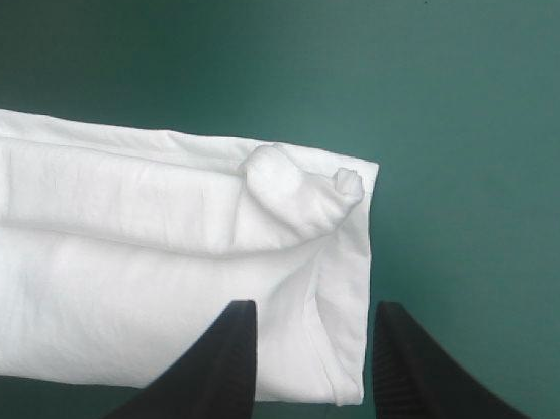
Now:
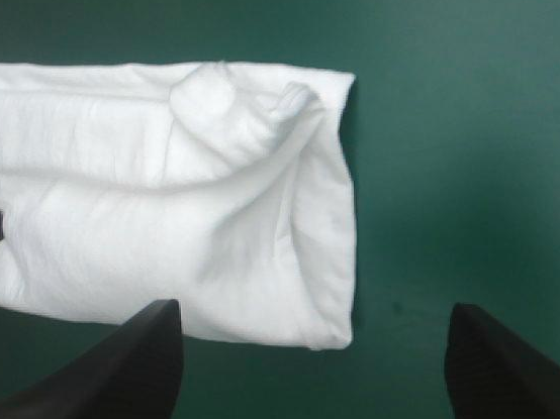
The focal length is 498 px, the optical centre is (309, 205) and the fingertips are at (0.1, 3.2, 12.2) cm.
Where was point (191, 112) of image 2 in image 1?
[267, 189]
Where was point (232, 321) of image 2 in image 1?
[275, 378]
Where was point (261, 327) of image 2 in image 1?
[298, 384]
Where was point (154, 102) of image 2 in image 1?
[214, 173]
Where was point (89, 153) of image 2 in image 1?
[135, 216]
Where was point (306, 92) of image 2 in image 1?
[358, 178]
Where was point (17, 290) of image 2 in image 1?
[4, 351]
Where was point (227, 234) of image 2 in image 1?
[276, 298]
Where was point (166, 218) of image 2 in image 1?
[223, 282]
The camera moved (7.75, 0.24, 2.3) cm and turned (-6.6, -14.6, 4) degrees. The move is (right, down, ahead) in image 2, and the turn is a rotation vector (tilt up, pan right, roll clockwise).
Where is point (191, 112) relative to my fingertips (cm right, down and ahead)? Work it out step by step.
Same point in image 1: (267, 189)
Lens distortion: small
With the camera's turn undone = (267, 189) rotated by (6.6, 14.6, -4) degrees = (392, 129)
Parallax in x = 392 - 191 = 201 px
Pixels from centre = 392 - 309 = 83 px
Depth = (focal length * move right - pixels from centre * move ahead) / parallax = (498 * 7.75 - 83 * 2.3) / 201 = (3859.5 - 190.9) / 201 = 3668.6 / 201 = 18.3 cm
Right of the camera = (x - centre x) * depth / focal length = (191 - 309) * 18.3 / 498 = -4.3 cm
Down from the camera = (y - centre y) * depth / focal length = (112 - 205) * 18.3 / 498 = -3.4 cm
Offset = (right, down, depth) - fingertips = (-4.3, -3.4, 18.3) - (0.1, 3.2, 12.2) = (-4.4, -6.6, 6.1) cm
Between the fingers? no
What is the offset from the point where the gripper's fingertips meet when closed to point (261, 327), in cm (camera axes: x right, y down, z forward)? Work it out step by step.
Same point in image 1: (298, 384)
Lens distortion: small
With the camera's turn undone = (298, 384) rotated by (6.6, 14.6, -4) degrees = (436, 321)
Parallax in x = 436 - 261 = 175 px
Pixels from centre = 436 - 309 = 127 px
Depth = (focal length * move right - pixels from centre * move ahead) / parallax = (498 * 7.75 - 127 * 2.3) / 175 = (3859.5 - 292.1) / 175 = 3567.4 / 175 = 20.4 cm
Right of the camera = (x - centre x) * depth / focal length = (261 - 309) * 20.4 / 498 = -2.0 cm
Down from the camera = (y - centre y) * depth / focal length = (327 - 205) * 20.4 / 498 = 5.0 cm
Offset = (right, down, depth) - fingertips = (-2.0, 5.0, 20.4) - (0.1, 3.2, 12.2) = (-2.1, 1.8, 8.2) cm
Between the fingers? no
